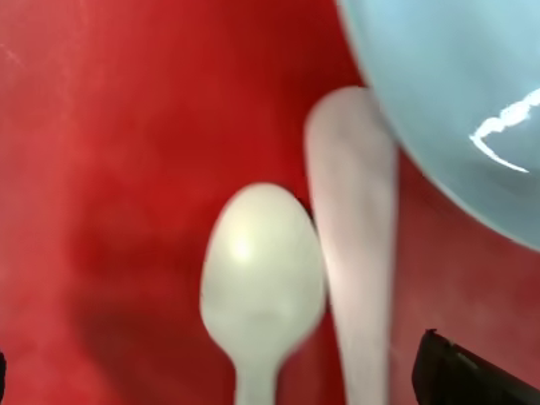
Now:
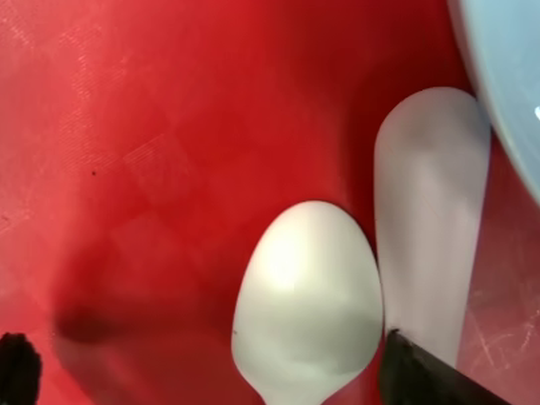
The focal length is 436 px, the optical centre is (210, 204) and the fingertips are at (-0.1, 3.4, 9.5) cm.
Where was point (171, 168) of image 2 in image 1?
[141, 160]
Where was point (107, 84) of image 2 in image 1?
[87, 93]
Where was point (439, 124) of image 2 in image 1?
[351, 116]
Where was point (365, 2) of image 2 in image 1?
[285, 20]
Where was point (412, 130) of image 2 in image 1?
[331, 121]
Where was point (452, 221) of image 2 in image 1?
[372, 196]
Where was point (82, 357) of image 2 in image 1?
[74, 331]
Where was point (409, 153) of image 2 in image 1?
[330, 139]
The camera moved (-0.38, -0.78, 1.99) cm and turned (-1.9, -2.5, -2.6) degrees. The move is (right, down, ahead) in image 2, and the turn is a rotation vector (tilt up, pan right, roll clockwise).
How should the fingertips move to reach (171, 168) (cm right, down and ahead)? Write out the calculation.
In image 1: (141, 160)
Lens distortion: small
Corrected for the turn = (141, 160) rotated by (1.9, 2.5, 2.6) degrees = (163, 143)
Shift in y = 143 - 168 = -25 px
Pixels from centre = 143 - 204 = -61 px
Depth = (focal length * move down - pixels from centre * move ahead) / shift = (436 * (-0.78) - (-61) * 1.99) / (-25) = (-340.08 - (-121.39)) / (-25) = -218.69 / (-25) = 8.7 cm
Right of the camera = (x - centre x) * depth / focal length = (171 - 210) * 8.7 / 436 = -0.8 cm
Down from the camera = (y - centre y) * depth / focal length = (168 - 204) * 8.7 / 436 = -0.7 cm
Offset = (right, down, depth) - fingertips = (-0.8, -0.7, 8.7) - (-0.1, 3.4, 9.5) = (-0.7, -4.1, -0.8) cm
If I closed now, would that point be between the fingertips? no
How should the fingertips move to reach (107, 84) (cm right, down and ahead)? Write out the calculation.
In image 1: (87, 93)
Lens distortion: small
Corrected for the turn = (87, 93) rotated by (1.9, 2.5, 2.6) degrees = (112, 74)
Shift in y = 74 - 84 = -10 px
Pixels from centre = 74 - 204 = -130 px
Depth = (focal length * move down - pixels from centre * move ahead) / shift = (436 * (-0.78) - (-130) * 1.99) / (-10) = (-340.08 - (-258.7)) / (-10) = -81.38 / (-10) = 8.1 cm
Right of the camera = (x - centre x) * depth / focal length = (107 - 210) * 8.1 / 436 = -1.9 cm
Down from the camera = (y - centre y) * depth / focal length = (84 - 204) * 8.1 / 436 = -2.2 cm
Offset = (right, down, depth) - fingertips = (-1.9, -2.2, 8.1) - (-0.1, 3.4, 9.5) = (-1.8, -5.6, -1.4) cm
If I closed now, would that point be between the fingertips? no
